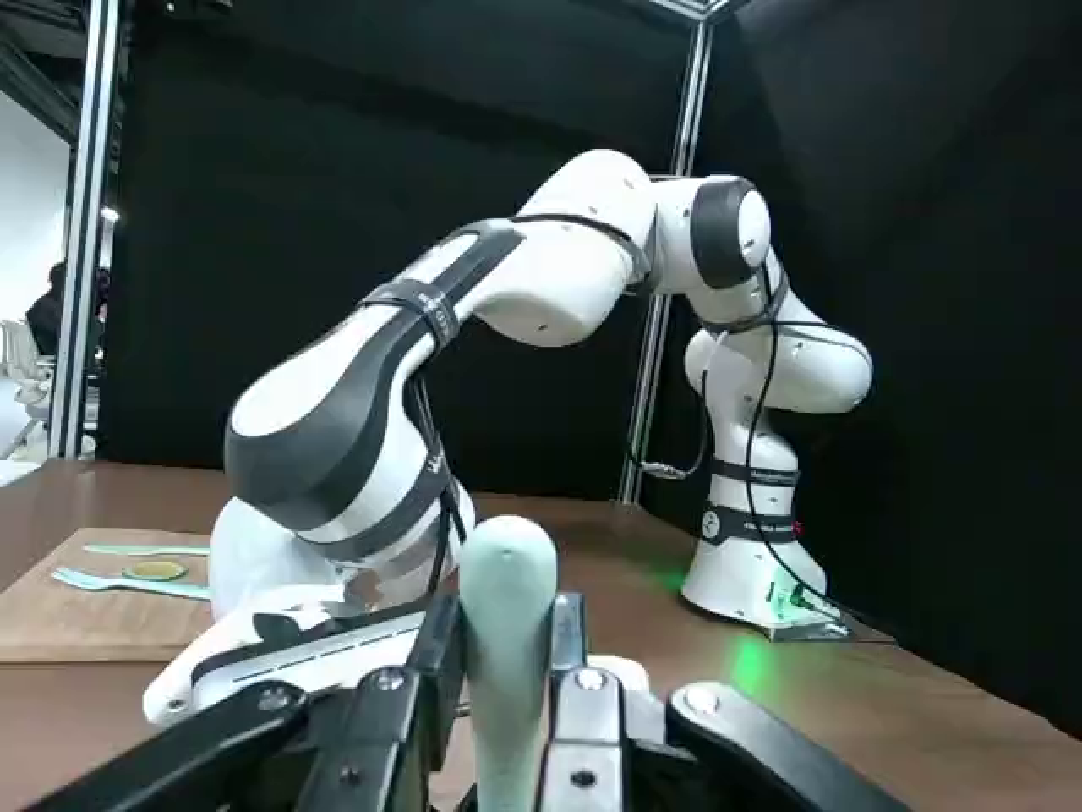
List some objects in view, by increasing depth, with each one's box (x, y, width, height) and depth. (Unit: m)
- wooden cutting board: [0, 528, 211, 135], 0.588 m
- light blue fork: [51, 567, 159, 34], 0.669 m

